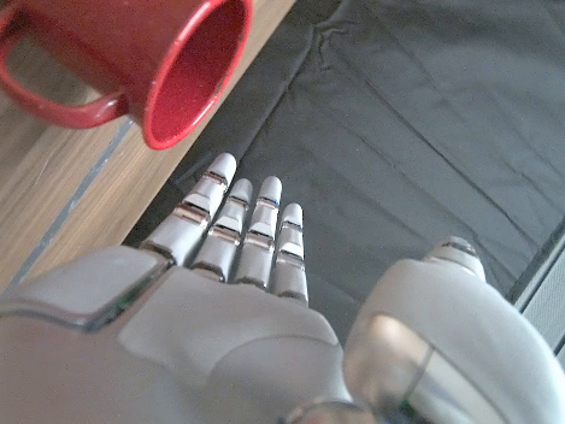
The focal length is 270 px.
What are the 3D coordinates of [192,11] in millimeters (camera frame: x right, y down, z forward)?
(-33, -68, 101)

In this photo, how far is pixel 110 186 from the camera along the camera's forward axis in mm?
314

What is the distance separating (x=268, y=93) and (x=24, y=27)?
1.551 ft

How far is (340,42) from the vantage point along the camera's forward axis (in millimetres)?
571

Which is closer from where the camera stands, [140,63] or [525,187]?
[140,63]

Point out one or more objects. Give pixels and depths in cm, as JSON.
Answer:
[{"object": "cup", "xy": [129, 62], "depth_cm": 10.4}]

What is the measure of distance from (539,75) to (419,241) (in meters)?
0.468

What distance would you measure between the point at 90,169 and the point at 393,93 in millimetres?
585

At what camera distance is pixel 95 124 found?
108 mm

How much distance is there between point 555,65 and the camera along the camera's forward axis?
0.652 meters

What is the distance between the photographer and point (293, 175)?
1.912ft

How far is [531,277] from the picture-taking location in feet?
2.325

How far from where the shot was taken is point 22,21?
4.55 inches

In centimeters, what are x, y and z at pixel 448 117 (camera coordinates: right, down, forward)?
(38.7, -20.3, 62.7)

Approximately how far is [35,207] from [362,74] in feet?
1.929

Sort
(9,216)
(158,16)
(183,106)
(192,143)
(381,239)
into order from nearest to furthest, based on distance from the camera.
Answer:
(158,16)
(183,106)
(9,216)
(192,143)
(381,239)

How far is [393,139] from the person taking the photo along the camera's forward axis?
61.0 centimetres

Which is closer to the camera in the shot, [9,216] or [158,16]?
[158,16]
